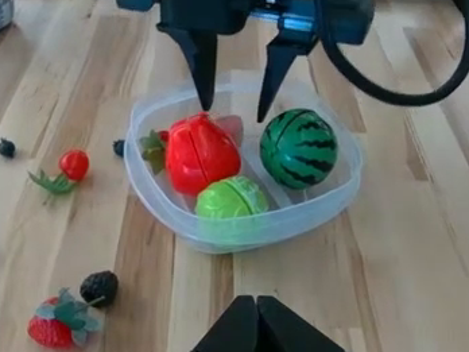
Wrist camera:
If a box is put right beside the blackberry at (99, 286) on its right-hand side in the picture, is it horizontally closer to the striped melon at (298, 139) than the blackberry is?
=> yes
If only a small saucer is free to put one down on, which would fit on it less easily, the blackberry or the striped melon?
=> the striped melon
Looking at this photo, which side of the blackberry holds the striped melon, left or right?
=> right
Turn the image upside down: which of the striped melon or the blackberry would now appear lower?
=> the striped melon
